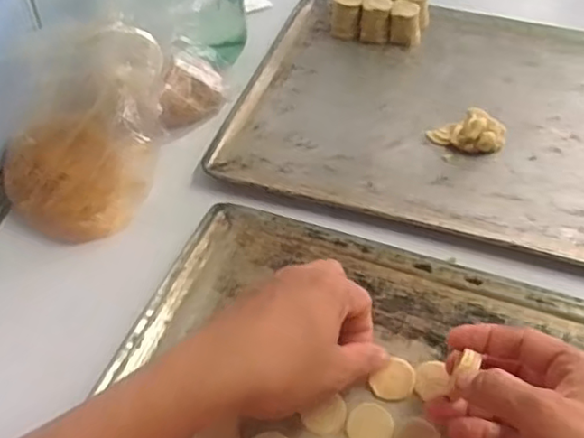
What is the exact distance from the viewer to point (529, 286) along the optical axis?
46.0 centimetres

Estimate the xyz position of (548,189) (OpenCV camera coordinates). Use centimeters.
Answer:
(22.1, -2.6, 53.2)

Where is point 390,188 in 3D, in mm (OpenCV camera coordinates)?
(84, -26, 531)

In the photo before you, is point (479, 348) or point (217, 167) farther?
point (217, 167)

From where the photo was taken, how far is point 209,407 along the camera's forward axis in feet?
1.050

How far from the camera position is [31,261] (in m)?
0.499

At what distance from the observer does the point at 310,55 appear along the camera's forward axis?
2.186ft

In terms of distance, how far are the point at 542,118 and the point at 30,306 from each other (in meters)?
0.483

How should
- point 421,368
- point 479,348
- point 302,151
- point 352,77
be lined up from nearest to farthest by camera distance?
1. point 479,348
2. point 421,368
3. point 302,151
4. point 352,77

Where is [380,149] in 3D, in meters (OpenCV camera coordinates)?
(0.080, -0.063, 0.567)

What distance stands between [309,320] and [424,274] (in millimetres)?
160

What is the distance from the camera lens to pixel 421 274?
47.4 cm

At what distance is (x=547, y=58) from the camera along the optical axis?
0.662 metres

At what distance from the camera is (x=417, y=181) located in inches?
21.19

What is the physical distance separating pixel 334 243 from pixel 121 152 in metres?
0.187

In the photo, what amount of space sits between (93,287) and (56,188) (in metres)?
0.085

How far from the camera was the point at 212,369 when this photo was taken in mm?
320

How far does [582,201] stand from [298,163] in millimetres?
245

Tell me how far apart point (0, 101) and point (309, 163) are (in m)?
0.252

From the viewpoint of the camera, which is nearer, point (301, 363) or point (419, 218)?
point (301, 363)

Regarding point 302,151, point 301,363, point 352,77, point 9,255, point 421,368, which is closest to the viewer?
point 301,363

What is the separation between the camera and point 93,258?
51.1 centimetres
